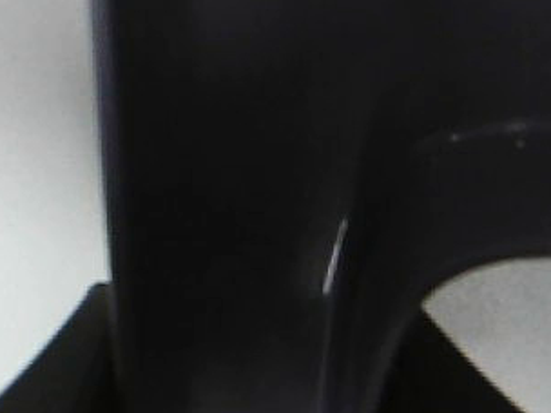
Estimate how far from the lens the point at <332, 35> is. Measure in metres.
Approximately 0.114 metres
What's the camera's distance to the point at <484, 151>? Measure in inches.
Approximately 4.9 inches
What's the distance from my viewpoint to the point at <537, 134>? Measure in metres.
Approximately 0.122 metres
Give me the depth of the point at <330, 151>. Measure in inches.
Approximately 4.8 inches
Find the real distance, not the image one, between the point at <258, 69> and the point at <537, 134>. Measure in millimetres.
Approximately 39 millimetres
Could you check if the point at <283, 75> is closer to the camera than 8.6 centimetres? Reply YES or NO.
NO
